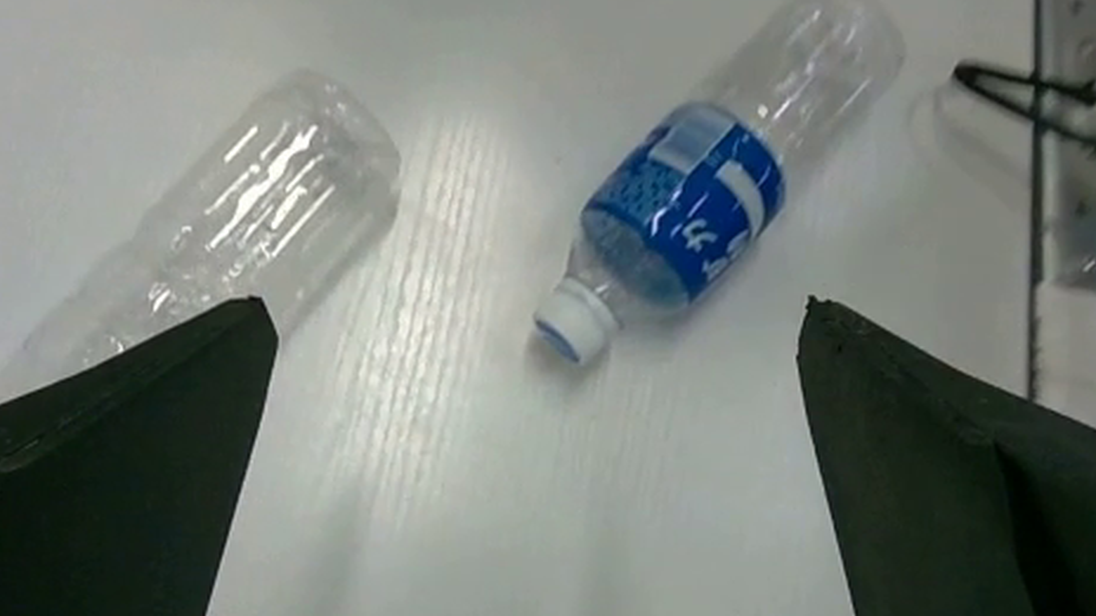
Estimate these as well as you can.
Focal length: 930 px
A grasp on the blue-labelled bottle at [709, 178] requires a jaw opening of about 2.4 inches.
Looking through the camera, the blue-labelled bottle at [709, 178] is about 14.6 inches away.
